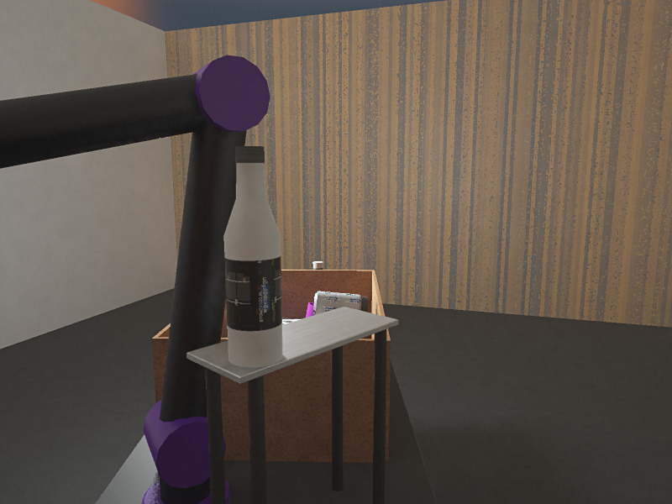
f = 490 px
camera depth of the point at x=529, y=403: 98.5 inches.
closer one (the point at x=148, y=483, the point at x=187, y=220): The point at x=187, y=220.
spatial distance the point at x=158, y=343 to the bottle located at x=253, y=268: 16.2 inches.
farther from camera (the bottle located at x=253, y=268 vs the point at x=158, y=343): The point at x=158, y=343.
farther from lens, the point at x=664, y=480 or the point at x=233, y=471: The point at x=664, y=480.
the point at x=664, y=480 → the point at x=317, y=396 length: 69.3 inches.
